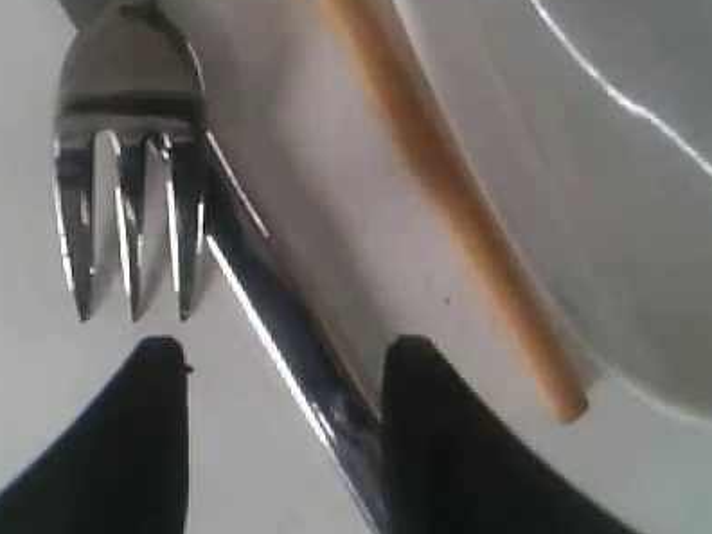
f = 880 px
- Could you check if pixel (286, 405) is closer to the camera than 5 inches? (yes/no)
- No
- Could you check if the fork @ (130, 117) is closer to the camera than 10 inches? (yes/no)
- Yes
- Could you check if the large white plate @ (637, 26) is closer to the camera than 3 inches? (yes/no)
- No
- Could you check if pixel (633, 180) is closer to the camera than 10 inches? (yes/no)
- Yes
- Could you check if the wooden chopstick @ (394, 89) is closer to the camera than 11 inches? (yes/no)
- Yes
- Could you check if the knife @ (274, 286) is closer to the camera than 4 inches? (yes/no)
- No
